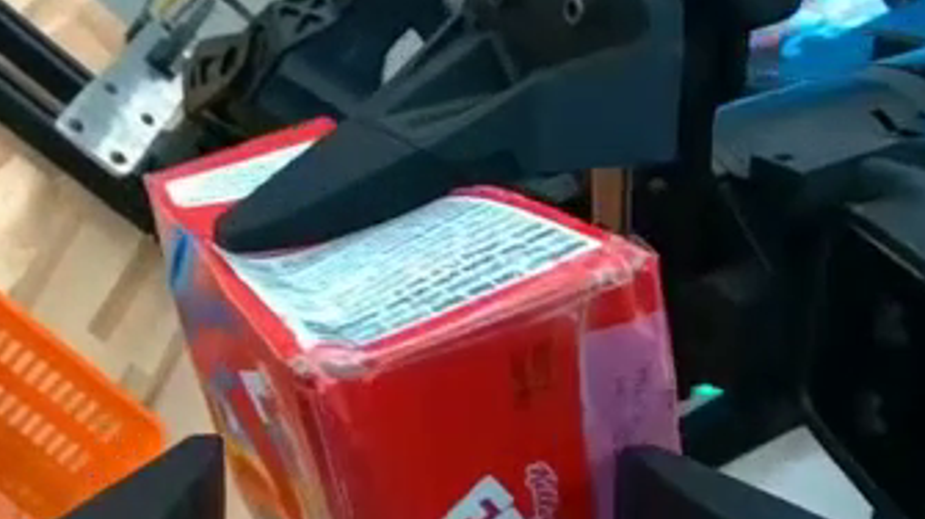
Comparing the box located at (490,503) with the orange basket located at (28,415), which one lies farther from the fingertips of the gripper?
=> The orange basket
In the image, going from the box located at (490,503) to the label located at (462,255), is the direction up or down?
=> Up
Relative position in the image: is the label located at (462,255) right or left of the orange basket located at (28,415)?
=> Right
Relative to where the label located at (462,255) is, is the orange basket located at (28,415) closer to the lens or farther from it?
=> Farther
